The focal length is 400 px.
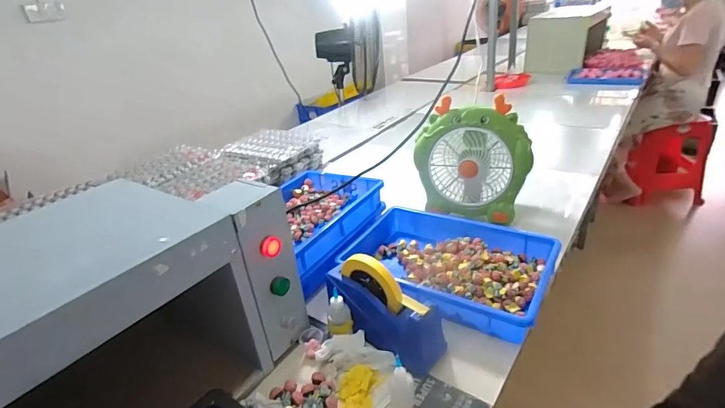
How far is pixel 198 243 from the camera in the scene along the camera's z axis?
46.8cm

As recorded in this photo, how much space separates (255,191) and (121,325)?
227mm

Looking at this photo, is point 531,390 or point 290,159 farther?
point 531,390

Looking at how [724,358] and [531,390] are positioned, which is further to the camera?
[531,390]

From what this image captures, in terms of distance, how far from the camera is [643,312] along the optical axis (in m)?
1.79

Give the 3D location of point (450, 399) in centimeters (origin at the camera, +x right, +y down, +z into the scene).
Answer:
(12.2, 27.2, 55.3)

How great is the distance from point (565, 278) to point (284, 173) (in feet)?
5.55

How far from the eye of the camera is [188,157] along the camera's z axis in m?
1.09

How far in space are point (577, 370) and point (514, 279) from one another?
5.101 ft

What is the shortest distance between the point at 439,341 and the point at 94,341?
43.5 centimetres

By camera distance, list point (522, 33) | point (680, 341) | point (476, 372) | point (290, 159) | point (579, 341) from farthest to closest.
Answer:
point (522, 33) → point (579, 341) → point (680, 341) → point (290, 159) → point (476, 372)

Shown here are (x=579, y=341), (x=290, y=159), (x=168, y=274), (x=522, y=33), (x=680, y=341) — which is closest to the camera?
(x=168, y=274)

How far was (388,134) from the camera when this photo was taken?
1641 mm

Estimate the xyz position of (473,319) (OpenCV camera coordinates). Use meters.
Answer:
(0.178, 0.185, 0.639)

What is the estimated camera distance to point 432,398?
0.56 meters

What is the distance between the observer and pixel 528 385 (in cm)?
201.3

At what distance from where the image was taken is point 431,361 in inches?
22.78

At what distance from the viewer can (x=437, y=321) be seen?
0.58 meters

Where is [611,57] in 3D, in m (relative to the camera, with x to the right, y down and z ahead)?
(1.355, -0.796, 2.158)

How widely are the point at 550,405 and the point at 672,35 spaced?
206.3 cm

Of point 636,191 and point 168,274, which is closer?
point 168,274

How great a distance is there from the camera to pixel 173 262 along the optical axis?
1.478 ft

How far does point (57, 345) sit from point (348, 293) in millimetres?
381
